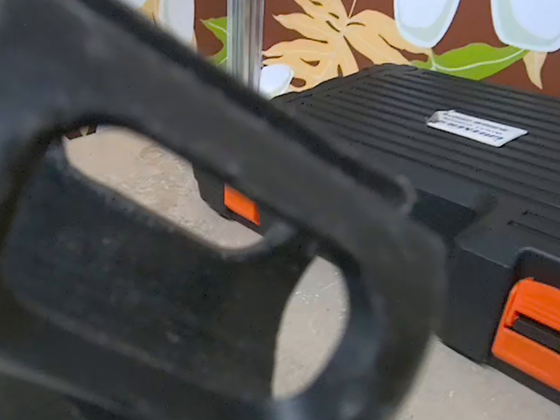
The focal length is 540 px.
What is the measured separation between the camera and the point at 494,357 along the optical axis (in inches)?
13.20

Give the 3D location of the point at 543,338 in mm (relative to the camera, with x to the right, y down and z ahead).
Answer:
(128, 63, 303)

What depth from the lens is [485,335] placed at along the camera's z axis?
327mm

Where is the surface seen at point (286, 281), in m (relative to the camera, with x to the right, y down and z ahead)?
(0.000, 0.008, 0.068)

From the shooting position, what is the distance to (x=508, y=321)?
1.027 ft

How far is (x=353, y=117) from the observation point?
478 millimetres

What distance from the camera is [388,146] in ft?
1.40

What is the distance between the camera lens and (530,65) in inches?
22.48

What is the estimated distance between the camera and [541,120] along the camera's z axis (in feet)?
1.58

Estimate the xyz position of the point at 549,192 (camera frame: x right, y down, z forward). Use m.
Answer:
(0.156, -0.007, 0.370)

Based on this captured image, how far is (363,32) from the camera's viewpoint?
0.69 meters

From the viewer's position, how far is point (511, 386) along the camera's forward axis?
33.4 cm
